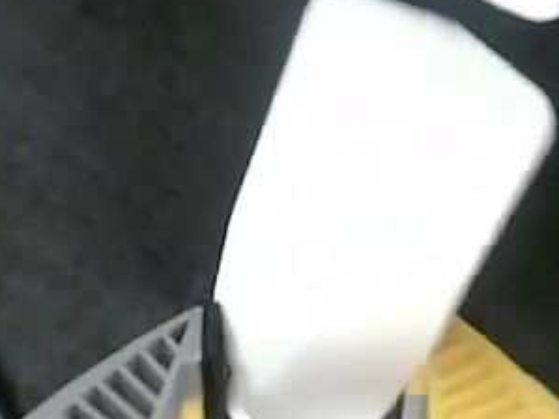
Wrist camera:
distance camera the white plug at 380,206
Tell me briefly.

I'd estimate 9.6 cm.

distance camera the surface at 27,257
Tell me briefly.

I'd estimate 13.2 cm.

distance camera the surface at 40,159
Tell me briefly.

I'd estimate 12.8 cm.

